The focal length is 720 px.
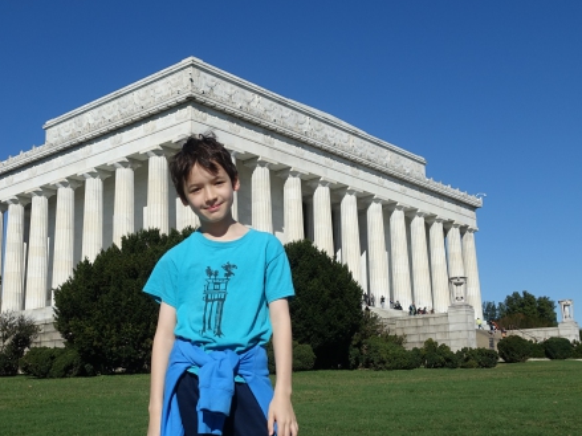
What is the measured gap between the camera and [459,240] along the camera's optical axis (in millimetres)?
75085

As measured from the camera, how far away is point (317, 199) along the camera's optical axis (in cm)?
5659

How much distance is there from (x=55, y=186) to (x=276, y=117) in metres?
18.0

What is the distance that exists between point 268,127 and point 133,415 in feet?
126

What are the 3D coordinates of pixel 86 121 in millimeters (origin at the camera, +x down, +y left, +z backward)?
(-7631, 16087, -56226)

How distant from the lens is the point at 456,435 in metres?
12.0

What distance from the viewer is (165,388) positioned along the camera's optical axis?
3.75 metres

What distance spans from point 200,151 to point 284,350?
3.87 ft

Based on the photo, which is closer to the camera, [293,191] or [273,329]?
[273,329]

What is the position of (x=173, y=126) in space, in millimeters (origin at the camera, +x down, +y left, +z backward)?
(-6020, 7780, -47315)

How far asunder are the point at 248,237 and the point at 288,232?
1921 inches

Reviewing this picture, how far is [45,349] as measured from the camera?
32.6m

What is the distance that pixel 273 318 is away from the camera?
12.8 feet

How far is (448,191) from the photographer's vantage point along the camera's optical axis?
73183 millimetres

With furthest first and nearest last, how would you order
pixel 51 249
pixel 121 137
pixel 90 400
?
pixel 51 249 → pixel 121 137 → pixel 90 400

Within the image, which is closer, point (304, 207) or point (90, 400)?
point (90, 400)

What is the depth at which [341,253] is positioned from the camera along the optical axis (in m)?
61.8

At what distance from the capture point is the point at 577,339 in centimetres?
6029

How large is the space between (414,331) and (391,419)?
106 ft

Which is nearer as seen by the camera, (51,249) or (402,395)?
(402,395)

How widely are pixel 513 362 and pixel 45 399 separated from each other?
30822 mm

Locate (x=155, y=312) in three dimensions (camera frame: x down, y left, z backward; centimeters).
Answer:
(416, 599, -3155)

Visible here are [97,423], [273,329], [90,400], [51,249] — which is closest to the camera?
[273,329]
